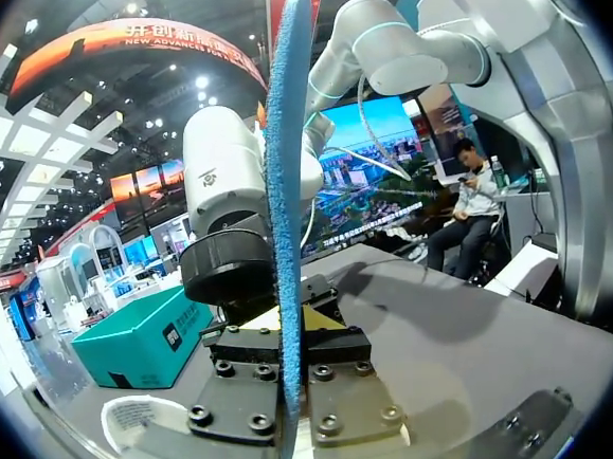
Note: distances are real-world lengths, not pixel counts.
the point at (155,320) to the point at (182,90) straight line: 5.64 m
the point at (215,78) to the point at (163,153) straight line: 3.01 m
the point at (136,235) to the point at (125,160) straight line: 2.28 m
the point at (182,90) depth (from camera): 3.95 m
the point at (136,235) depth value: 5.09 m
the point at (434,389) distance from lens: 0.17 m
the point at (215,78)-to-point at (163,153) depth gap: 1.55 m
